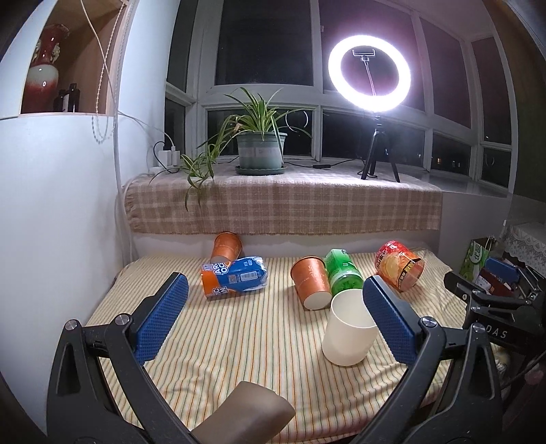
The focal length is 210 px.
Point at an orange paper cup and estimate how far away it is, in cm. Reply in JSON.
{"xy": [312, 283], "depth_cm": 33.6}
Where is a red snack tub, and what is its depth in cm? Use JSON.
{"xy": [398, 266], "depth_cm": 36.2}
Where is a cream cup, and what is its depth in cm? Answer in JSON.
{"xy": [348, 331], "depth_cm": 19.9}
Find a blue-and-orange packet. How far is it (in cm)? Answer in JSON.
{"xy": [235, 278], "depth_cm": 36.1}
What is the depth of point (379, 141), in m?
0.529
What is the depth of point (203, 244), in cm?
51.1
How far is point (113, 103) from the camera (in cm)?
36.4
